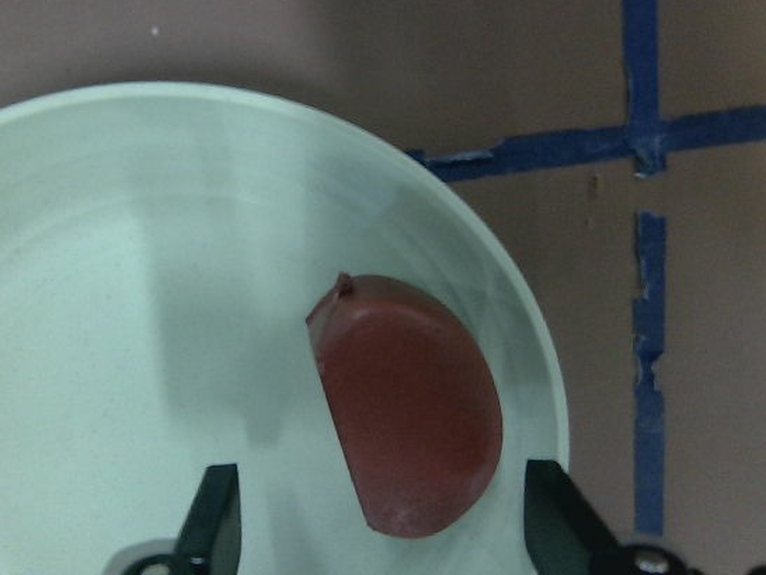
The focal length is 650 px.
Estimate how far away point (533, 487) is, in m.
0.145
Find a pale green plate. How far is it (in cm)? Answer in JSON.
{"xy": [46, 345], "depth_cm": 17.3}
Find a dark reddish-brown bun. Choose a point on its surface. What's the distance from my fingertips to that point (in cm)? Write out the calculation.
Where the fingertips would meet: pixel (379, 495), depth ≈ 16.0 cm
Dark reddish-brown bun: pixel (410, 407), depth ≈ 14.8 cm
Ahead = object depth − fingertip depth = 14.8 − 16.0 = -1.2 cm
Right of the fingertips ≈ 0.6 cm
Down from the fingertips ≈ -2.4 cm
Straight-line distance = √(ahead² + right² + down²) = √((-1.2)² + 0.6² + (-2.4)²) = 2.7 cm
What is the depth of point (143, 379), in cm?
17.7
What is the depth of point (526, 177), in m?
0.178
